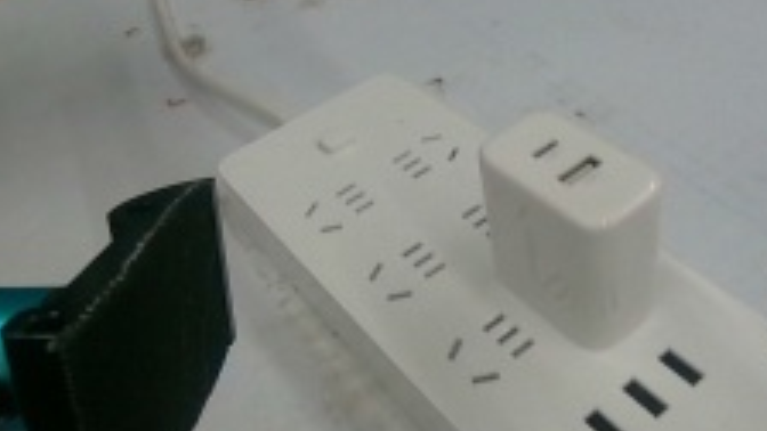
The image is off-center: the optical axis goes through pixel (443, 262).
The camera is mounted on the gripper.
Along the camera axes (x forward, y right, z down), how far is the strip from the camera in each direction? Give signed values in mm.
Answer: (217, -6, 26)
Tell me the x, y and z of the charger as seen from the camera, in mm, with x forward, y right, z down.
Answer: (179, 31, -10)
